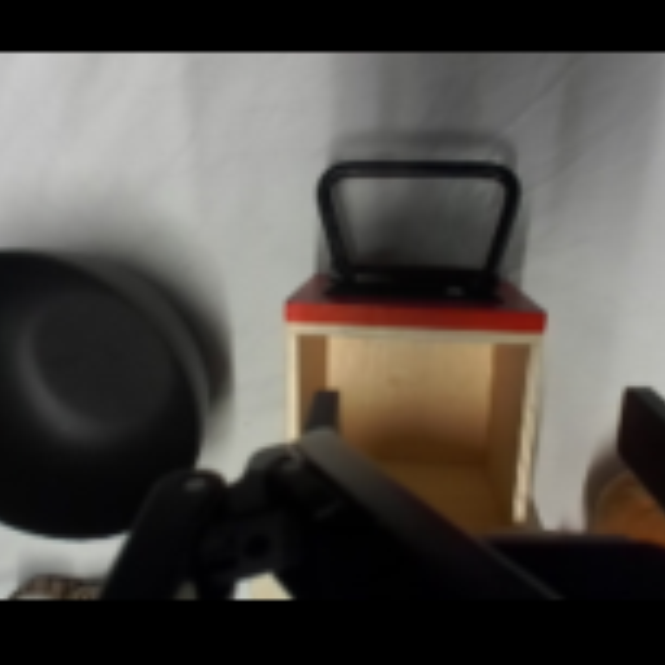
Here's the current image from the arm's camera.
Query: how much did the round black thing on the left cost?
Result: i can't tell what it cost from a photo.
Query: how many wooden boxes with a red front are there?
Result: there's just one wooden box with a red front.
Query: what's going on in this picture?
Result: a black gripper is over a small open wooden drawer with a red front and black handle, next to a round black bowl or pan on a pale cloth-like surface.
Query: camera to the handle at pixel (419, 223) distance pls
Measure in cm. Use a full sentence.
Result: The image puts the handle at pixel (419, 223) at a depth of 29.8 centimeters.
